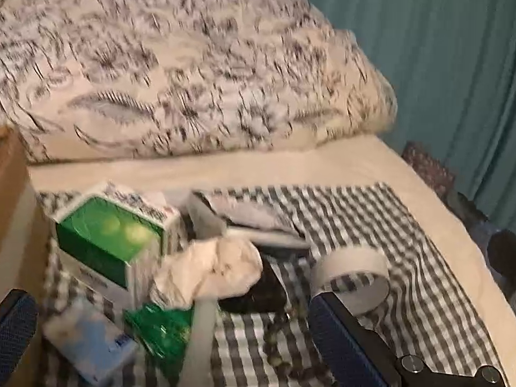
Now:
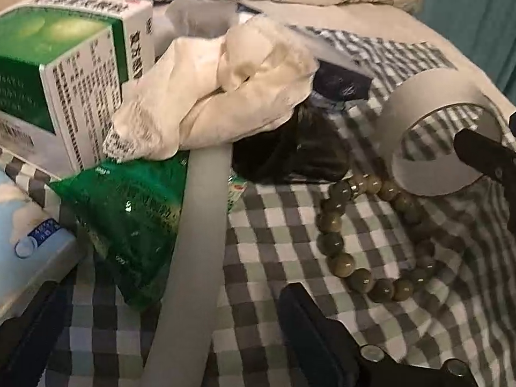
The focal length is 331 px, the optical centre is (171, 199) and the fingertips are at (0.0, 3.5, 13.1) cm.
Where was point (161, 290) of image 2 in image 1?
[179, 370]
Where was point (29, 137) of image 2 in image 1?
[105, 284]
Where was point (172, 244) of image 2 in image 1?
[185, 348]
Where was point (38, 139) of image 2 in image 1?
[112, 288]
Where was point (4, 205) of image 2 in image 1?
[97, 324]
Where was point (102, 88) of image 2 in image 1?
[151, 264]
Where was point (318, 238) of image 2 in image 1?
[263, 345]
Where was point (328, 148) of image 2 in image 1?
[273, 296]
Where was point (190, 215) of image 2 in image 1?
[194, 334]
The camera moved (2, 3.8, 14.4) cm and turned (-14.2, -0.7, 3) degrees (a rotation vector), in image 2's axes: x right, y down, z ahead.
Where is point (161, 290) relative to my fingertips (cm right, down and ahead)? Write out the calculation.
In image 1: (179, 370)
Lens distortion: too large to triangulate
Depth by eye ≈ 13.0 cm
Right of the camera = (x − centre x) × depth ÷ focal length = (161 − 171) × 13.0 ÷ 331 = -0.4 cm
Down from the camera = (y − centre y) × depth ÷ focal length = (290 − 199) × 13.0 ÷ 331 = 3.6 cm
From the fingertips = (right, down, depth) − fingertips = (-0.4, 3.6, 13.0) − (0.0, 3.5, 13.1) = (-0.4, 0.1, -0.1) cm
Between the fingers? yes
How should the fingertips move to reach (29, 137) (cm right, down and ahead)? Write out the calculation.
In image 1: (105, 284)
Lens distortion: too large to triangulate
Depth by eye ≈ 15.4 cm
Right of the camera ≈ -7.1 cm
Down from the camera ≈ -3.1 cm
From the fingertips = (right, down, depth) − fingertips = (-7.1, -3.1, 15.4) − (0.0, 3.5, 13.1) = (-7.1, -6.6, 2.3) cm
Between the fingers? no
